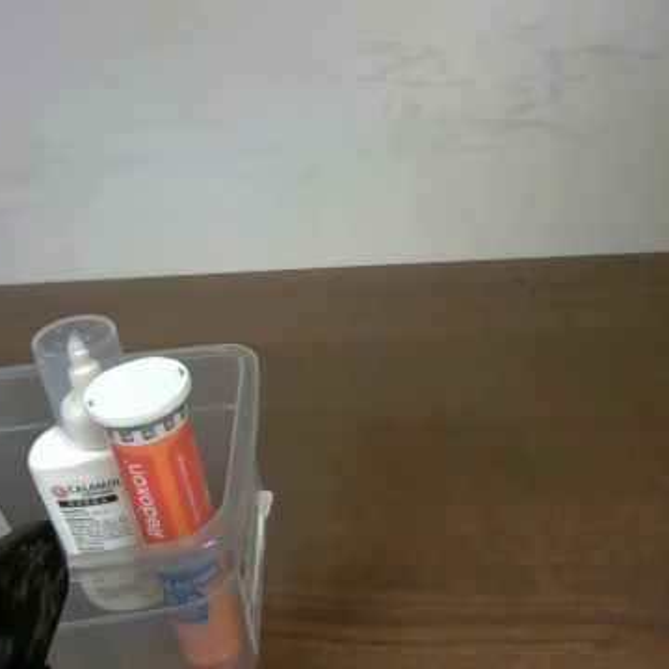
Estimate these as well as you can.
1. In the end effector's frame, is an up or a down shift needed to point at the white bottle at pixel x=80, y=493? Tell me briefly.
You'd move down.
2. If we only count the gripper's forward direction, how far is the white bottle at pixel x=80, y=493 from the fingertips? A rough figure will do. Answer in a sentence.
The remaining forward travel before the fingers are even with the white bottle at pixel x=80, y=493 is 12 centimetres.
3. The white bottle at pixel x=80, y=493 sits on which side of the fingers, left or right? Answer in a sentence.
Compared with the jaws, the white bottle at pixel x=80, y=493 is off to the left.
